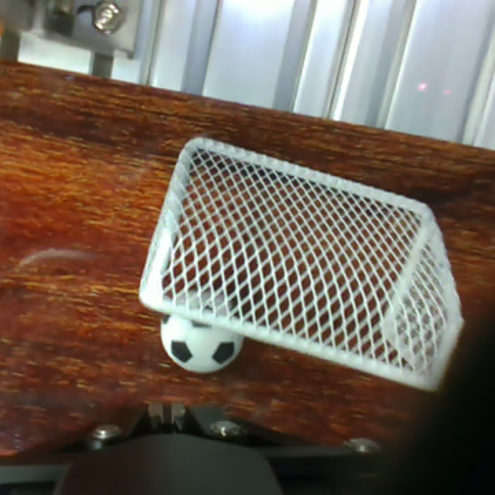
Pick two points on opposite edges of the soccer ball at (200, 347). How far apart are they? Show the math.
Real size ≈ 3.2 cm
Endpoints: (161, 338), (236, 357)
Size in pixels = √((236 - 161)² + (357 - 338)²) = 77 px
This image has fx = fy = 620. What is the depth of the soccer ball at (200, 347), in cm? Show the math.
Distance = focal length × real size / size in pixels = 620 × 3.2 / 77 = 25.8 cm
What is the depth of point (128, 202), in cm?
27.5
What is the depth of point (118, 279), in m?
0.28
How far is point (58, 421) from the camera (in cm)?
29.3
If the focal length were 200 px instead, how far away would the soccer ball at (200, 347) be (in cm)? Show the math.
Distance = focal length × real size / size in pixels = 200 × 3.2 / 77 = 8.3 cm
